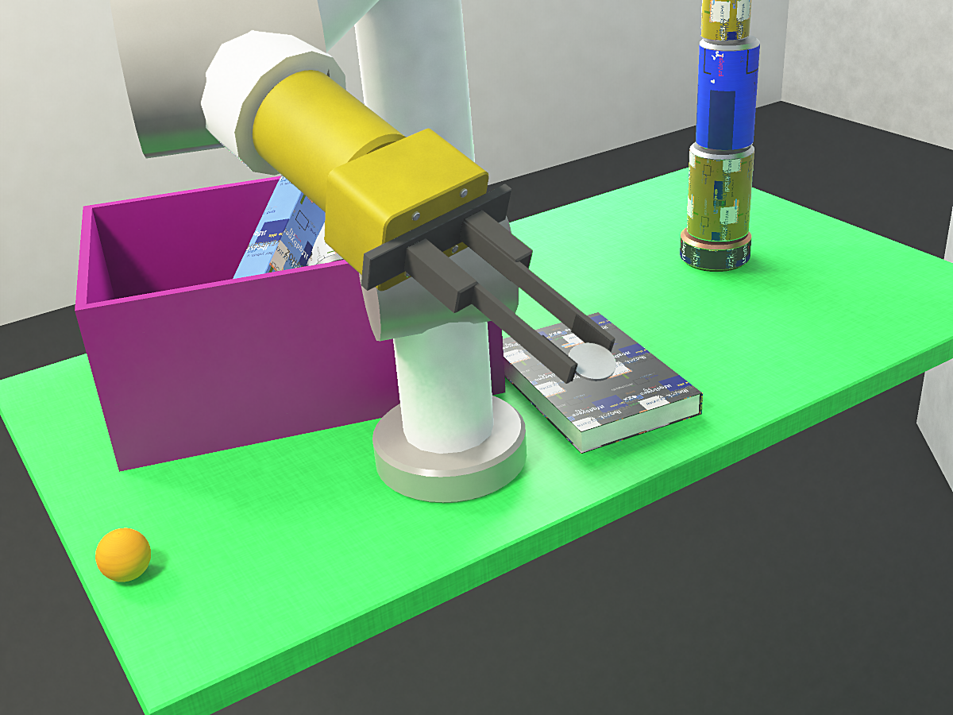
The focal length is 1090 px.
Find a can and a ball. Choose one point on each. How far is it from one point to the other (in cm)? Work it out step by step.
Can: at (727, 95), depth: about 121.0 cm
Ball: at (123, 554), depth: about 85.7 cm
Difference across the image: about 71.5 cm
Depth difference = 121.0 - 85.7 = 35.3 cm
Distance = sqrt(difference across the image^2 + depth difference^2) = sqrt(71.5^2 + 35.3^2) = 79.7 cm
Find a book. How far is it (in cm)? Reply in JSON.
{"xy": [608, 402], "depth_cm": 102.5}
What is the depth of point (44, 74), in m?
3.040
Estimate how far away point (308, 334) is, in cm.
100.6
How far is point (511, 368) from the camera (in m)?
1.107
